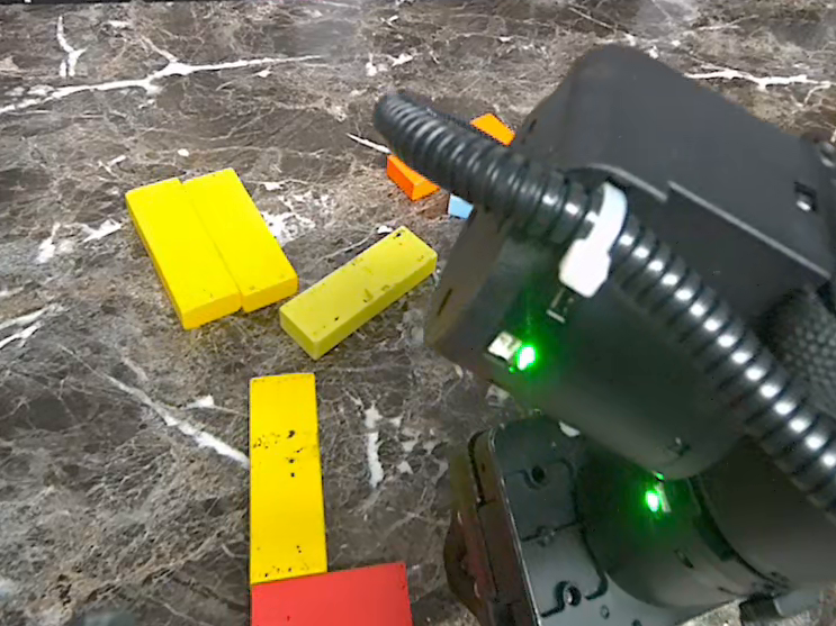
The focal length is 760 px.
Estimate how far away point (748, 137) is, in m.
0.141
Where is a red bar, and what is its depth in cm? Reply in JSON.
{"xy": [329, 620], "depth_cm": 28.6}
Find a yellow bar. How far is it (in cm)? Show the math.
Position in the image: (284, 396)
Endpoints: (286, 374), (288, 577)
Span in pixels = sqrt((288 - 286)**2 + (577 - 374)**2) = 203 px
Physical span ~ 8.6 cm
Distance from the camera = focal length * physical span / span in pixels = 760 * 8.6 / 203 = 32.2 cm
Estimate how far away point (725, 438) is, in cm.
14.1
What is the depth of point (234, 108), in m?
0.509
